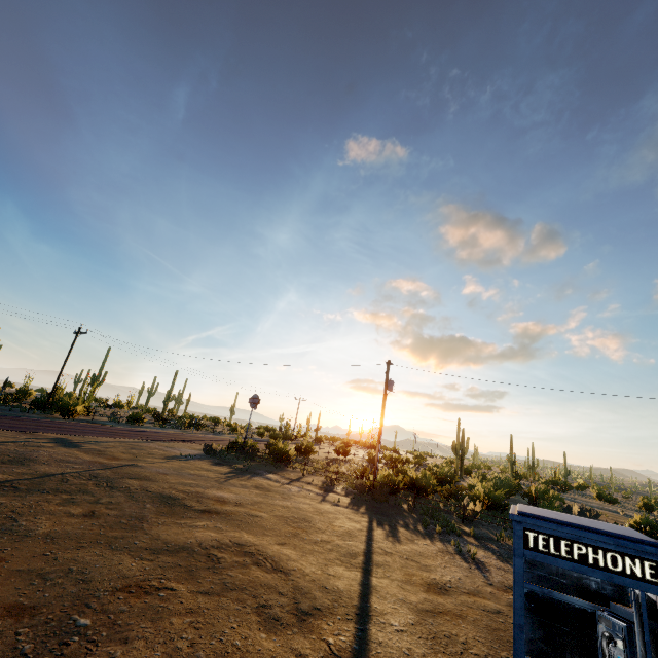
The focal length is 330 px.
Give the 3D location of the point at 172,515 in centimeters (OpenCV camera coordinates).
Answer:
(-456, 543, 958)

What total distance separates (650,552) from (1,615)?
293 inches

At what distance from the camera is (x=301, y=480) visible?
19.7m

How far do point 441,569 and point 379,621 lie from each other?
14.4ft

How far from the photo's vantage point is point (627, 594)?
9.73ft

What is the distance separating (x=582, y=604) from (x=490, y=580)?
7.93m

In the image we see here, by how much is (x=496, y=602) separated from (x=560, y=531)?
755 cm

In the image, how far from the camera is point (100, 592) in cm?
533

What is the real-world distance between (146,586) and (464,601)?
678 cm

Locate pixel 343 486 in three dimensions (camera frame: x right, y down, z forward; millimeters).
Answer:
(885, 9369, 19531)

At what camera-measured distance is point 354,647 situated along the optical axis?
16.8 feet

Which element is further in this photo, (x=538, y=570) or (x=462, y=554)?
(x=462, y=554)

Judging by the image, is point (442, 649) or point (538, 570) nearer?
point (538, 570)

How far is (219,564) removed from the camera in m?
7.05

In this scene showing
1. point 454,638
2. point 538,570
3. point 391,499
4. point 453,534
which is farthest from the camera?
point 391,499

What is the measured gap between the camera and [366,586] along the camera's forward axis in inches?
288

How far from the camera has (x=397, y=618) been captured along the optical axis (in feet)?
20.4

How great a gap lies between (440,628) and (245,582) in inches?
150

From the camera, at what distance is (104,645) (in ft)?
14.1

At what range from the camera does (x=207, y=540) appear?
26.6ft

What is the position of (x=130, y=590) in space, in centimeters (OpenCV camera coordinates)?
(-336, 442, 556)

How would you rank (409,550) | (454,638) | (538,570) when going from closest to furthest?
(538,570) < (454,638) < (409,550)
